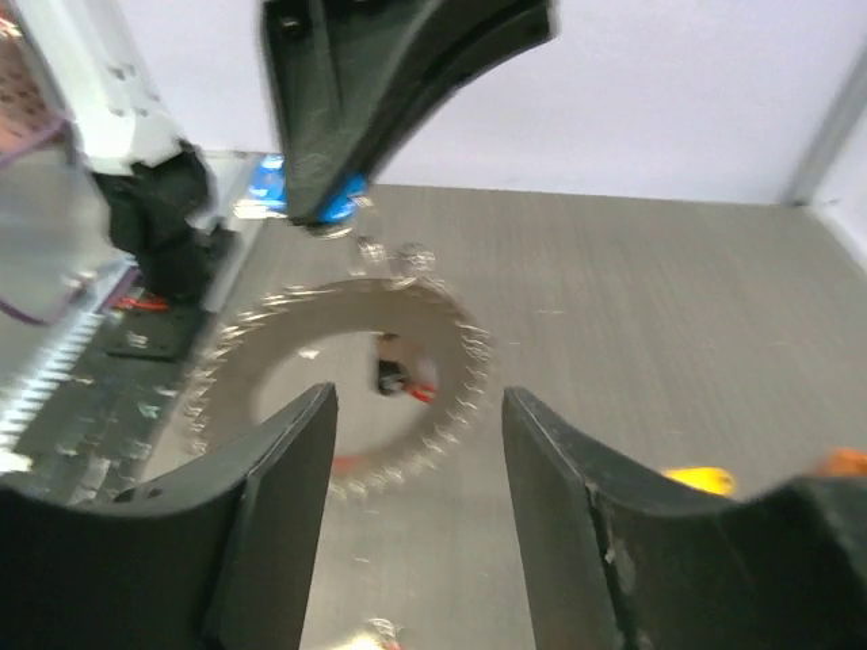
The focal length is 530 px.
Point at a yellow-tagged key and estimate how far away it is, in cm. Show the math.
Location: (718, 477)
Edges: (672, 469), (734, 486)
Apparent span = √((734 - 672)² + (486 - 469)²) = 64 px
Physical span ≈ 4.4 cm
Depth = focal length × physical span / apparent span = 530 × 4.4 / 64 = 36.4 cm
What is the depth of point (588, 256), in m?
0.589
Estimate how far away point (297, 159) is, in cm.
19.1
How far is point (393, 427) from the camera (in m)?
0.420
